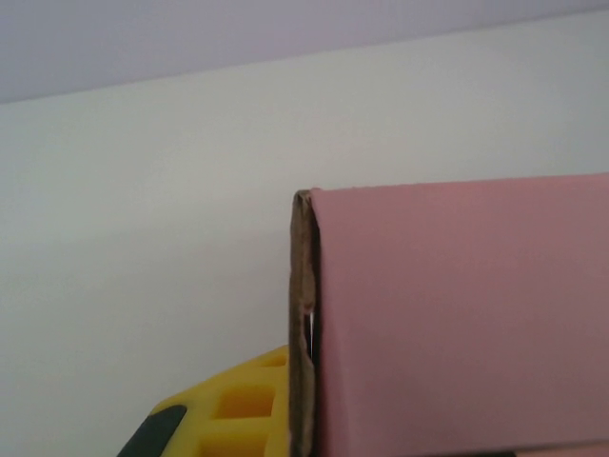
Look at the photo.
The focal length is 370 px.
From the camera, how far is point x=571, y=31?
495mm
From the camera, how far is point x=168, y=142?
328mm
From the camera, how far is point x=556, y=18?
525mm
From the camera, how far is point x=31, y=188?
288mm
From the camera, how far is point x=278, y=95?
383mm
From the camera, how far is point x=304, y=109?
365mm
